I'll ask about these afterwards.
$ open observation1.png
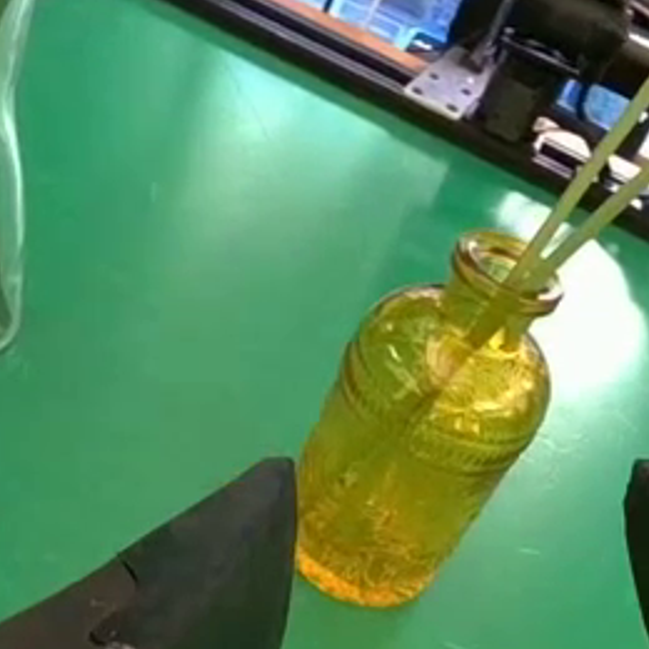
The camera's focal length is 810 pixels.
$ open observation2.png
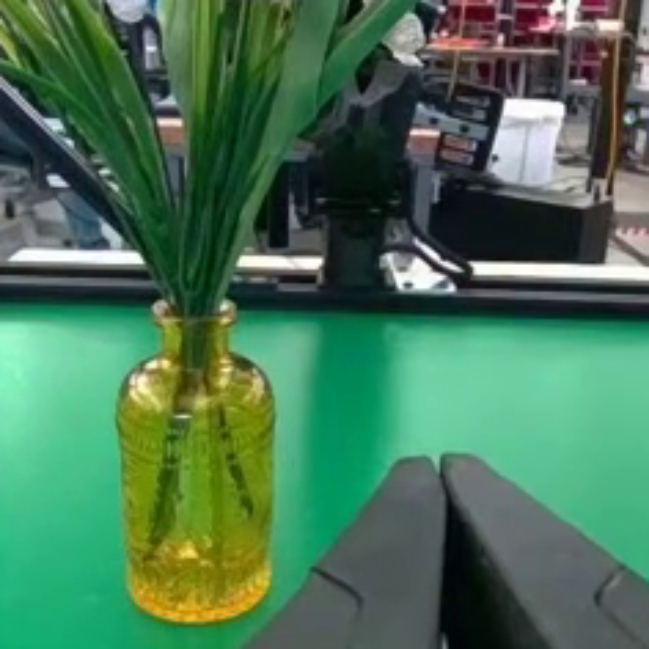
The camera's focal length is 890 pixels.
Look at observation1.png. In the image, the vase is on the right.
